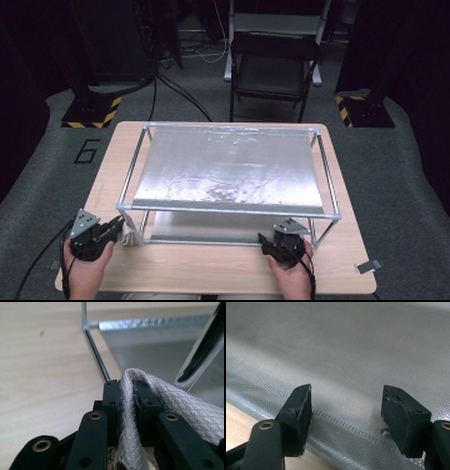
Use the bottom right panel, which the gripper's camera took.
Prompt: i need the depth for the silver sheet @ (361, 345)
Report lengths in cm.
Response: Approximately 15.1 cm.

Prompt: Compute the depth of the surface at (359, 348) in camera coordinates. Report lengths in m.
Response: It's roughly 0.148 m from the lens.

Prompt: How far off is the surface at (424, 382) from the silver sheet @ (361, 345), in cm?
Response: They're about 6.5 cm apart.

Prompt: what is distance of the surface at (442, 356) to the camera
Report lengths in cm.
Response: Maybe 13.4 cm.

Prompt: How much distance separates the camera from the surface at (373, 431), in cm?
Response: Close to 9.2 cm.

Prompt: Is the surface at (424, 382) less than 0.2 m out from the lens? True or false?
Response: True.

